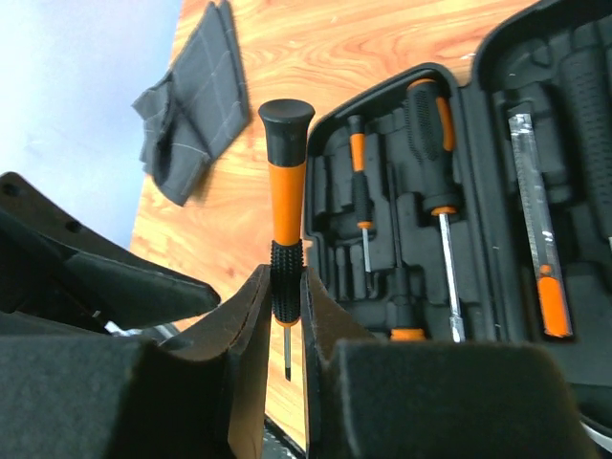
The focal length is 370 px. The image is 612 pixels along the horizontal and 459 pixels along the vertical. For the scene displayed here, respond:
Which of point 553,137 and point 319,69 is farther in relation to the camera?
point 319,69

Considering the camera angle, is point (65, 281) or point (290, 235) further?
point (65, 281)

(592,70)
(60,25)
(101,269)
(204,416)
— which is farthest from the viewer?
(60,25)

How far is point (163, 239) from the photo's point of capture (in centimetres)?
60.3

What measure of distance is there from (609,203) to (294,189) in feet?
0.56

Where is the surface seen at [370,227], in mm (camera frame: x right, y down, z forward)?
(52, 0, 290)

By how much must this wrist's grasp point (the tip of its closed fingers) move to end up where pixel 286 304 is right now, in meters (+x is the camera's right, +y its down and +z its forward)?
(0.000, 0.011, -0.002)

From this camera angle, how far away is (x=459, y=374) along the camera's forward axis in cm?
3.2

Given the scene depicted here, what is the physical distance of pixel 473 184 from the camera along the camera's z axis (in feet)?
0.74

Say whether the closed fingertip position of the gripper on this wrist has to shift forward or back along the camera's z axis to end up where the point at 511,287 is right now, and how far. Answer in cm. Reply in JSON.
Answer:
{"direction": "forward", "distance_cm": 5.5}

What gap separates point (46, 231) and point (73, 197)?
0.58m

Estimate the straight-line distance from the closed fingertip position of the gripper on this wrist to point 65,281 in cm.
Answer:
12.5

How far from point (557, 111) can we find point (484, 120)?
0.124ft

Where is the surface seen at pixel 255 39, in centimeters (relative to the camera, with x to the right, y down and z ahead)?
(-6.2, -24.4, 48.3)

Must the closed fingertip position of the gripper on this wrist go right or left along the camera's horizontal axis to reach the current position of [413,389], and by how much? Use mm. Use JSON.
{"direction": "right", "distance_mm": 16}

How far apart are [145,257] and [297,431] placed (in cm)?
43.1

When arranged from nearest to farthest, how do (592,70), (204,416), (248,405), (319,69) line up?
(204,416) < (248,405) < (592,70) < (319,69)

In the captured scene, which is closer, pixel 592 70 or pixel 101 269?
pixel 101 269

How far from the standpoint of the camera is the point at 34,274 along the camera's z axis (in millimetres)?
183

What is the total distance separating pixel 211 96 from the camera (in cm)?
52.6

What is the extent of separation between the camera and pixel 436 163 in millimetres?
247

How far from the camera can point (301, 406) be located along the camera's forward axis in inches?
13.40

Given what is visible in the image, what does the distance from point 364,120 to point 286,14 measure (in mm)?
222

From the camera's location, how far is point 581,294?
0.18m

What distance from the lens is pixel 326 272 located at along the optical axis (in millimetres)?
305

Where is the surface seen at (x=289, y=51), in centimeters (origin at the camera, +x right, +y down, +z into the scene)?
(-1.6, -20.3, 42.9)

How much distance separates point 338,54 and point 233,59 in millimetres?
190
